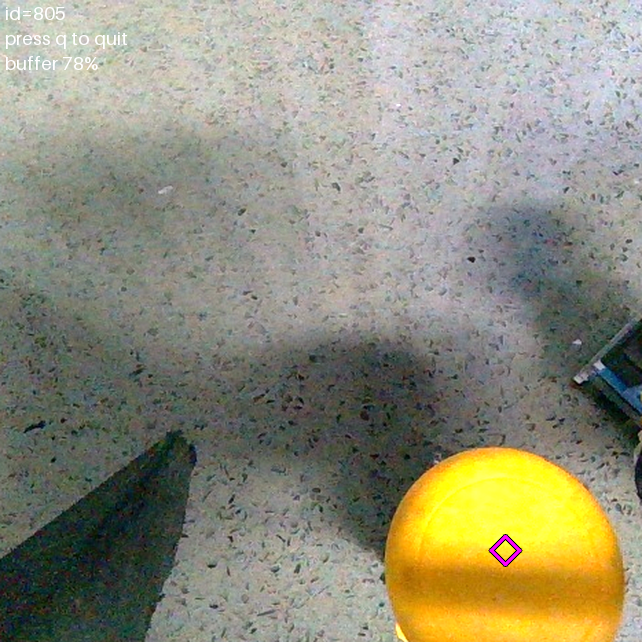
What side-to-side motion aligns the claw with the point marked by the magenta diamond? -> Approximately 0.014 m to the right.
